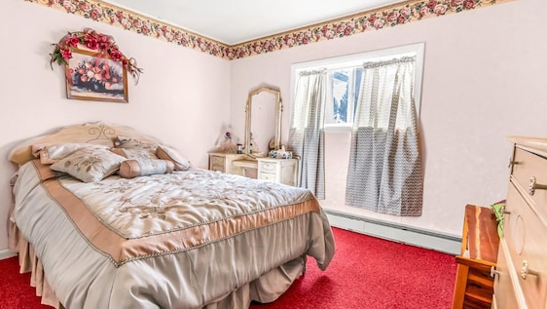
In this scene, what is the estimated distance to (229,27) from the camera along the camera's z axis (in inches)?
145

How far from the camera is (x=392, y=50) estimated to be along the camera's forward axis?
10.1 ft

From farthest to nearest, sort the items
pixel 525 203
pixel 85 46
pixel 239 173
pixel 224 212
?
pixel 239 173 → pixel 85 46 → pixel 224 212 → pixel 525 203

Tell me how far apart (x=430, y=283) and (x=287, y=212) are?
4.20 feet

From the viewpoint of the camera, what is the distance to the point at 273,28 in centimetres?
374

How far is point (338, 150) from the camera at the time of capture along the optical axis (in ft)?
11.5

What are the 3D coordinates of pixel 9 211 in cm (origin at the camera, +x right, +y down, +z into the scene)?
(-235, 50, 243)

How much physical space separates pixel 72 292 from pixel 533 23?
11.6 feet

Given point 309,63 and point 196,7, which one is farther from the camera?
point 309,63

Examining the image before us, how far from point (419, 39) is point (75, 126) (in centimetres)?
348

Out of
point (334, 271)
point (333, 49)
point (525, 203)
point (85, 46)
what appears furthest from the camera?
point (333, 49)

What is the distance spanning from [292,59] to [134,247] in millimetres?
3214

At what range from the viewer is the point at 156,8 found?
3.11 metres

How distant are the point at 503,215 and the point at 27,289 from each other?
2.85 m

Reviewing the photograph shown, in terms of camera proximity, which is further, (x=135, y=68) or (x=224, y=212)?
(x=135, y=68)

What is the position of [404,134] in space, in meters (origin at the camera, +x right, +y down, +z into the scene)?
(1.32, -0.20, 3.01)

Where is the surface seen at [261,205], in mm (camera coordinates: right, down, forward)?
(-79, 322, 1814)

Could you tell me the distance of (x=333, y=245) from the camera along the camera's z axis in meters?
2.26

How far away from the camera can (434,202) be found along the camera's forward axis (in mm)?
2915

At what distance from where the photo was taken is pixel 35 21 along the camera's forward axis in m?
2.50

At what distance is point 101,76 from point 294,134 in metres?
2.30

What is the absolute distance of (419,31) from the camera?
2933 mm

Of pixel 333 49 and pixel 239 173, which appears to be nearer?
pixel 333 49
